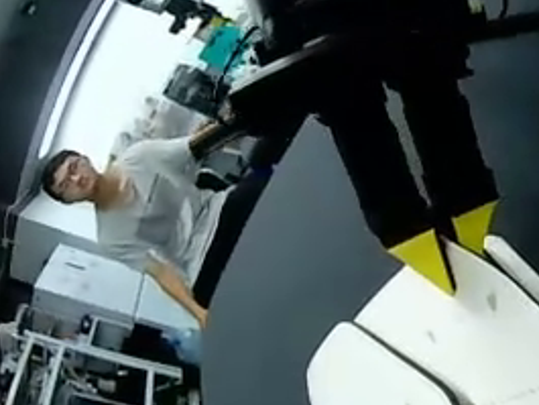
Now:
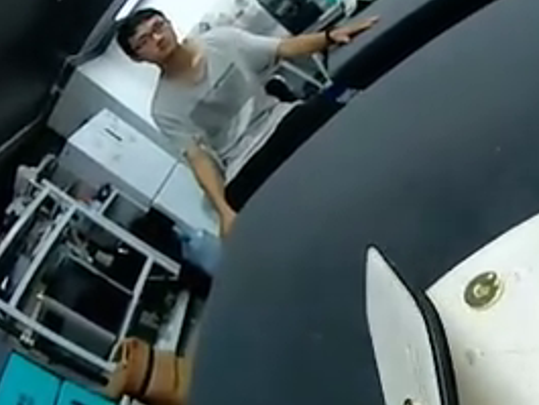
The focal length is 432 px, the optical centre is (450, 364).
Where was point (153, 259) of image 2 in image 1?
[153, 371]
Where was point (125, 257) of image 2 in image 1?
[126, 378]
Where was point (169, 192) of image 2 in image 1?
[146, 304]
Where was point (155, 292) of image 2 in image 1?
[166, 400]
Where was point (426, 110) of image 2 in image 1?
[317, 192]
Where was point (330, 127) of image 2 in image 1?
[253, 222]
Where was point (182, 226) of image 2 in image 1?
[169, 331]
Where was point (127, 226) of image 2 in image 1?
[118, 349]
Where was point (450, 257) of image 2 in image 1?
hidden
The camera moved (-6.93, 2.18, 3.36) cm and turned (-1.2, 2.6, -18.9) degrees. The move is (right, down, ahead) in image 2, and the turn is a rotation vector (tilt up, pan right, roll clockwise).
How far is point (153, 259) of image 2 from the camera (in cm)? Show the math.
Match in image 1: (153, 371)
Lens distortion: too large to triangulate
Depth ≈ 305.8 cm
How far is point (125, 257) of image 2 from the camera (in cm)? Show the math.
Match in image 1: (126, 378)
Lens distortion: too large to triangulate
Depth ≈ 281.9 cm
